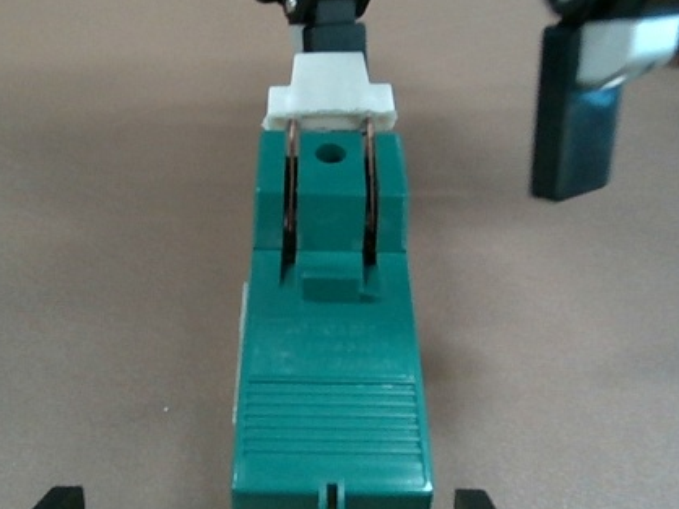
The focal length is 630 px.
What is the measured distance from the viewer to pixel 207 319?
193 mm

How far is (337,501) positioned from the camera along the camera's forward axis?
13.0 centimetres

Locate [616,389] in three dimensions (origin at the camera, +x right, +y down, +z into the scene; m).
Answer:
(0.079, 0.039, 0.183)

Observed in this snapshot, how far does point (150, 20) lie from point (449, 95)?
0.520 feet

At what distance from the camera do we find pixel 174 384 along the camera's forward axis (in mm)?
176

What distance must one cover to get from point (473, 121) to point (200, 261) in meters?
0.14

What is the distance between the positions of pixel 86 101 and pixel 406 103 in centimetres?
14.0

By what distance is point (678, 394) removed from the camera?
18.2cm

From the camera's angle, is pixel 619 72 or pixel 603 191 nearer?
pixel 619 72

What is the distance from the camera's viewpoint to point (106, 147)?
0.823 feet

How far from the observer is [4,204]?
225 millimetres

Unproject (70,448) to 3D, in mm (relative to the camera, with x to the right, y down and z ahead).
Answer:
(-71, 51, 161)

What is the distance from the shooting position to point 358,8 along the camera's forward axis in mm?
208

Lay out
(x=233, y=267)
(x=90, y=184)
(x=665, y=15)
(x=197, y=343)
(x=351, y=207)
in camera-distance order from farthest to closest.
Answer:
(x=90, y=184) > (x=233, y=267) > (x=197, y=343) > (x=351, y=207) > (x=665, y=15)

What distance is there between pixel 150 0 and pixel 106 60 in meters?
0.06

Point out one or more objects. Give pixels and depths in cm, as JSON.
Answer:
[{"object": "load switch", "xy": [328, 361], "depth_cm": 14.8}, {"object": "white toggle", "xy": [332, 91], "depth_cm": 19.0}]

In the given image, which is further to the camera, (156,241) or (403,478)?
(156,241)

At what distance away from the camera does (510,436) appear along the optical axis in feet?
0.56
